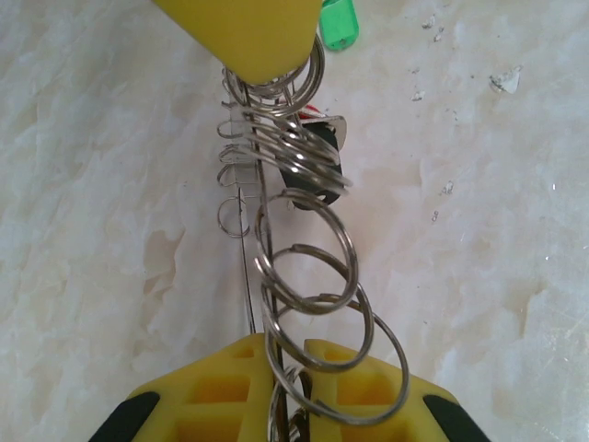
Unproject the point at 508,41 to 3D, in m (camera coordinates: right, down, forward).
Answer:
(0.116, -0.096, 0.188)

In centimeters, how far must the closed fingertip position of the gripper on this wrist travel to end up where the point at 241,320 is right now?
10.6

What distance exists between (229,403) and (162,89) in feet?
0.81

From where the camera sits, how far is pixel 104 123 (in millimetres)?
270

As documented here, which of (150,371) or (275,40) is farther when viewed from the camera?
(150,371)

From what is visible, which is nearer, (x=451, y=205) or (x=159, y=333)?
(x=451, y=205)

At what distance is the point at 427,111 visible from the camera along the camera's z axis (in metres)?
0.19

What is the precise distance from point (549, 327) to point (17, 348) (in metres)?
0.31

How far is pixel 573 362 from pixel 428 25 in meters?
0.18

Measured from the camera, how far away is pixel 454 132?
0.18 metres

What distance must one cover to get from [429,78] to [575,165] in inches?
3.25

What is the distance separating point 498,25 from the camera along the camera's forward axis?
0.19 metres

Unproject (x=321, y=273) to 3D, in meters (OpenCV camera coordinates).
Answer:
(0.017, 0.026, 0.188)

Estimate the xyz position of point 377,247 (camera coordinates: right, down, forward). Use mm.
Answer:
(45, 12, 182)

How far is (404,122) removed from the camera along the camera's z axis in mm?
195

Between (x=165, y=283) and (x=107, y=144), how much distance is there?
12.0 centimetres

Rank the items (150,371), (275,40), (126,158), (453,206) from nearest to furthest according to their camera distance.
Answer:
(275,40) → (453,206) → (150,371) → (126,158)

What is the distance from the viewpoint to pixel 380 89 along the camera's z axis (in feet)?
0.67

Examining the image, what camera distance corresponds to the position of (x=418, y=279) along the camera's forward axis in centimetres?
17.2

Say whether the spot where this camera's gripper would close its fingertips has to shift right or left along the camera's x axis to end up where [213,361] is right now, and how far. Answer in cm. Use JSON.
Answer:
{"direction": "left", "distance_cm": 1.7}

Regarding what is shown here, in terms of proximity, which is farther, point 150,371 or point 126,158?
point 126,158

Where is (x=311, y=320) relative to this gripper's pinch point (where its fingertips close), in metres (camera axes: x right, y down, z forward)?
(0.011, 0.015, 0.089)

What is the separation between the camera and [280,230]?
0.20 m

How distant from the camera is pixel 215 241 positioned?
0.698 feet

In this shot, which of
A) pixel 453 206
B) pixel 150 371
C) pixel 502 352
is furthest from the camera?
pixel 150 371

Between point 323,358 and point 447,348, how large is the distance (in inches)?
4.10

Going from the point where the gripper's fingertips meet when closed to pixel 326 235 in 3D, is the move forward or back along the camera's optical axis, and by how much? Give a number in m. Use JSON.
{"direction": "forward", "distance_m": 0.099}
